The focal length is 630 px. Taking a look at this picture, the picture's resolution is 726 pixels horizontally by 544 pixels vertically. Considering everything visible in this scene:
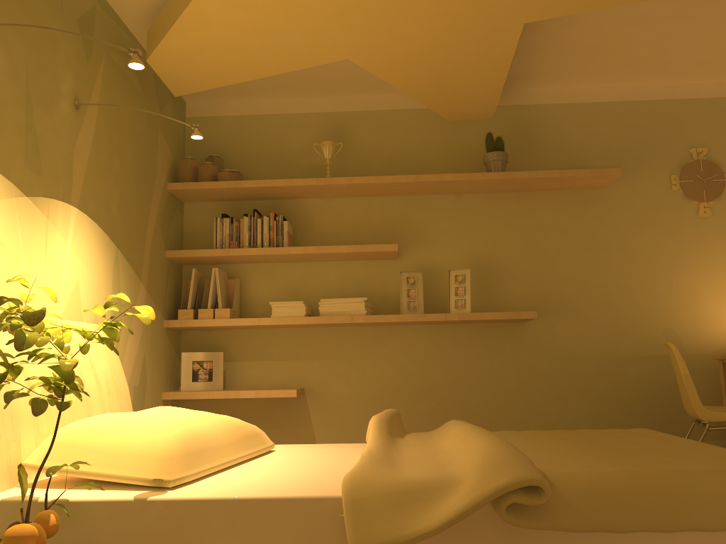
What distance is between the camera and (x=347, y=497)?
1.51 meters

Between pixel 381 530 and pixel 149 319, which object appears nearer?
pixel 381 530

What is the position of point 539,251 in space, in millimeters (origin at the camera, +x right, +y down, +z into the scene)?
(1072, -122, 3811)

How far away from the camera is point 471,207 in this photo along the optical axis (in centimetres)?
387

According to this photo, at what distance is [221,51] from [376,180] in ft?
3.71

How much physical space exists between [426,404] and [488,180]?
53.4 inches

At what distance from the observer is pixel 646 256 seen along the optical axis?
3778 mm

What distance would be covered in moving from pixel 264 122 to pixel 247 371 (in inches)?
61.7

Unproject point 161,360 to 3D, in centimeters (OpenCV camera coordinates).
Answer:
(-112, 49, 349)

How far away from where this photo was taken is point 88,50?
2.72 meters

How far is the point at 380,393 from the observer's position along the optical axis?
147 inches

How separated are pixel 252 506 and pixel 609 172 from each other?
2.85m

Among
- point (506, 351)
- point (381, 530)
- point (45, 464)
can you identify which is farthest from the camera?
point (506, 351)

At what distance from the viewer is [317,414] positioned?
3727mm

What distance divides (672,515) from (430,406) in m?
2.28

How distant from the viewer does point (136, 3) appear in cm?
294

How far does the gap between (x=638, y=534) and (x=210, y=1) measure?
2.36m

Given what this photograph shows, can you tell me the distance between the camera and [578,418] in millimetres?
3660

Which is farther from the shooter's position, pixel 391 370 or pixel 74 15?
pixel 391 370

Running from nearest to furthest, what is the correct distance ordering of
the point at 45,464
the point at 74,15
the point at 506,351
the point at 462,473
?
the point at 462,473 → the point at 45,464 → the point at 74,15 → the point at 506,351

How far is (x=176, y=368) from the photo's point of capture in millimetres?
3738

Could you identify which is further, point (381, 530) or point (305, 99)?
point (305, 99)

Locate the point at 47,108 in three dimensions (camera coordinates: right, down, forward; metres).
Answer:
(-1.19, -0.62, 2.37)
